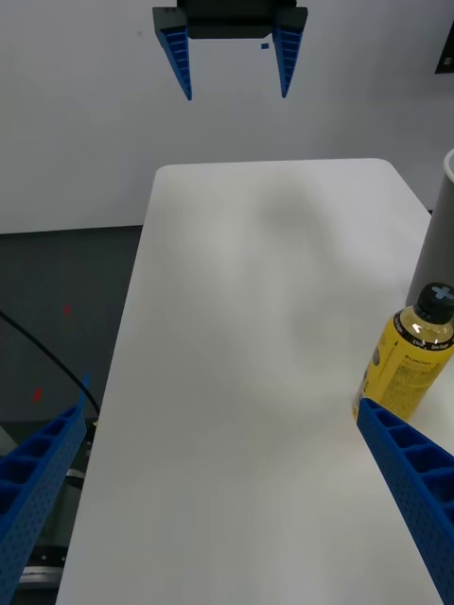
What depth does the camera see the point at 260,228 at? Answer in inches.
about 29.6 inches

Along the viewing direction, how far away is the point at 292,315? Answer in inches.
about 22.9 inches

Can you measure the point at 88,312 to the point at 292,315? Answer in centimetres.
about 128.0 centimetres

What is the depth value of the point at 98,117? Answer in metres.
about 1.617 metres

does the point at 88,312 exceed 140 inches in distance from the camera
nope

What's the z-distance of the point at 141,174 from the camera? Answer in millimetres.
about 1818 millimetres

